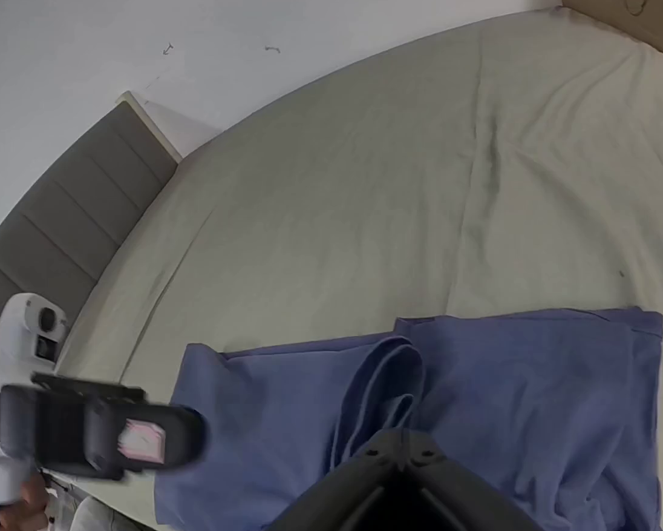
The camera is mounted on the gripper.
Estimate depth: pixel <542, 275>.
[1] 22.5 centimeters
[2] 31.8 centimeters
1
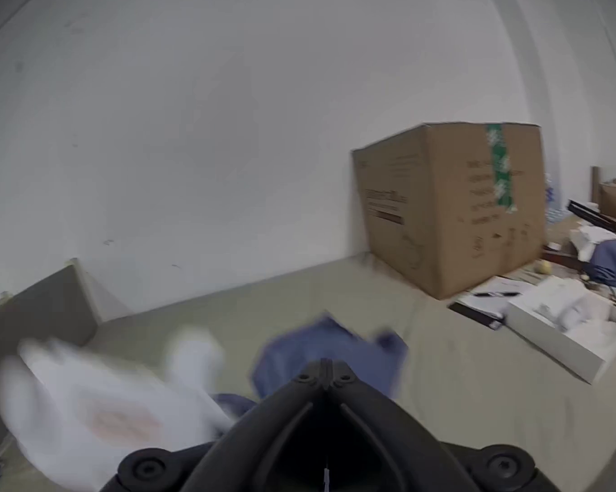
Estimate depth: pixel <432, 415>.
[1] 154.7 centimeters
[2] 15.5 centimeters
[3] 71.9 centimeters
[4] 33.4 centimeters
4
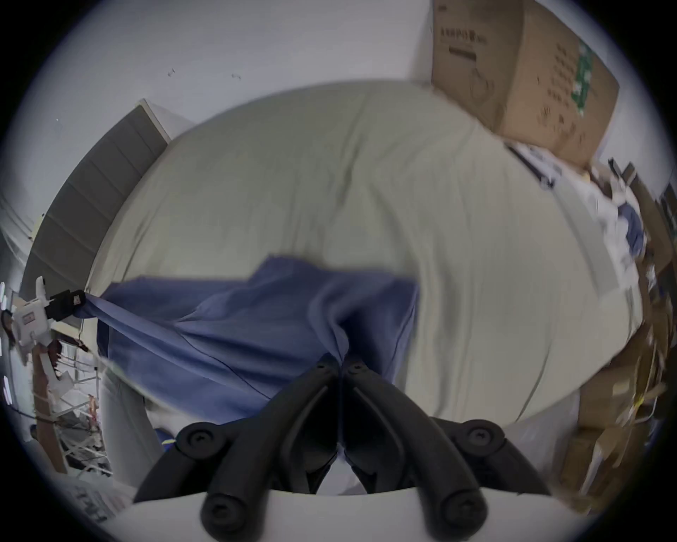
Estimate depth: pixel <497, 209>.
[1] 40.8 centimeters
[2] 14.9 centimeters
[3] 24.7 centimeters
3
